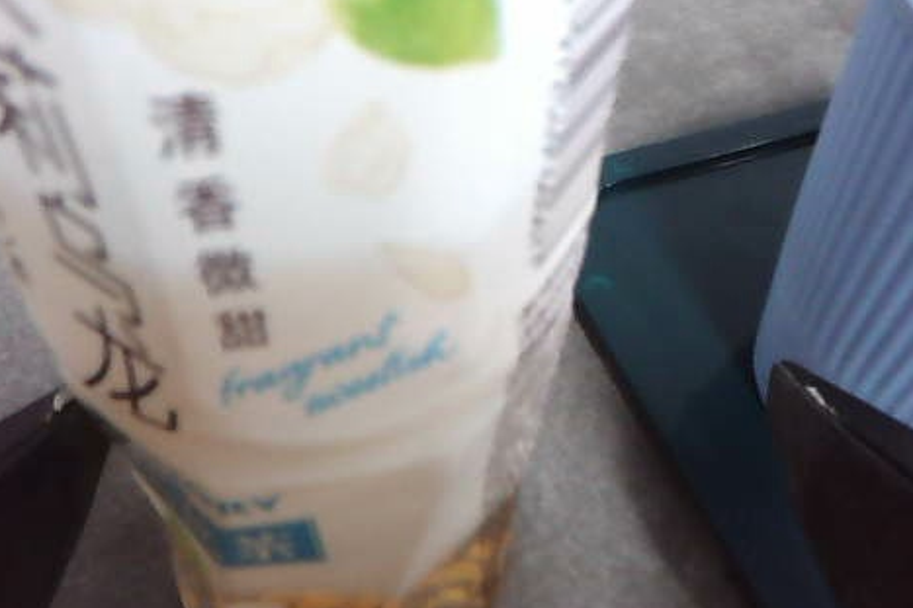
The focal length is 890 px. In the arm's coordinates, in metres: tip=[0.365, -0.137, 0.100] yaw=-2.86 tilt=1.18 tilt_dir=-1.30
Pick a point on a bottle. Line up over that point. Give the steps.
Bottle: pixel (294, 161)
Where the gripper would land: (448, 605)
Gap right in the image ≈ -0.011 m
Gap up in the image ≈ -0.026 m (measured parallel to the ground, though from here the point appears above the landing spot)
Image right, in the arm's axes = (cos(yaw), sin(yaw)) = (cos(-2.86), sin(-2.86)) = (-0.961, -0.278)
Image up, in the arm's axes = (-sin(yaw), cos(yaw)) = (0.278, -0.961)
Move = gap right × image right + gap up × image up = -0.011 × (-0.961, -0.278) + (-0.026) × (0.278, -0.961) = (0.003, 0.028) m
New position = tip + move = (0.365, -0.137) + (0.003, 0.028) = (0.368, -0.109) m
Length of the move = √(0.003² + 0.028²) = 0.028 m
Lined up to begin with (within 0.02 m)? 0.028 ≥ 0.02, so no
